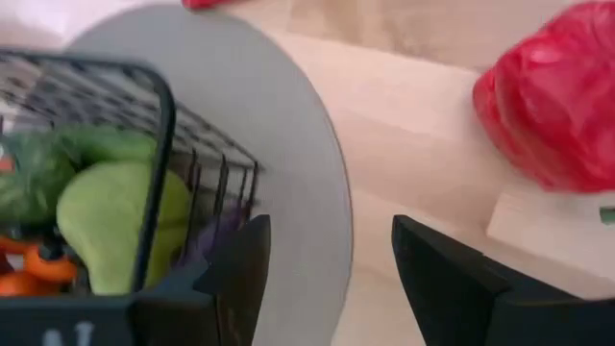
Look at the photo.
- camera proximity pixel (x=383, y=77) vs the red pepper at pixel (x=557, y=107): red pepper at pixel (x=557, y=107)
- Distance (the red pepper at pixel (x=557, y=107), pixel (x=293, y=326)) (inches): 8
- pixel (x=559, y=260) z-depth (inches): 7
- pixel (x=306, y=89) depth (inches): 9
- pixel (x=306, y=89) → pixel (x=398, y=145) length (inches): 3
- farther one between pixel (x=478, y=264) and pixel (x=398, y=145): pixel (x=398, y=145)
